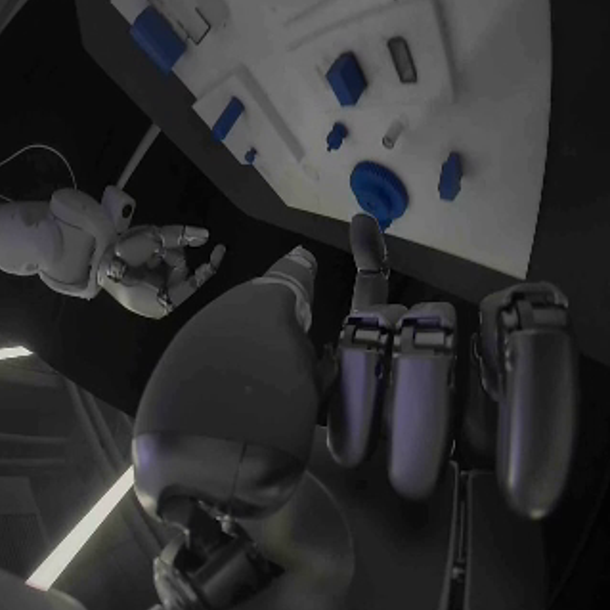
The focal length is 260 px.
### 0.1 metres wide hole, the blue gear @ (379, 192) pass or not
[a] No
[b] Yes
b

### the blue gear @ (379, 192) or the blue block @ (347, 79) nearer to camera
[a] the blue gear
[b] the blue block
b

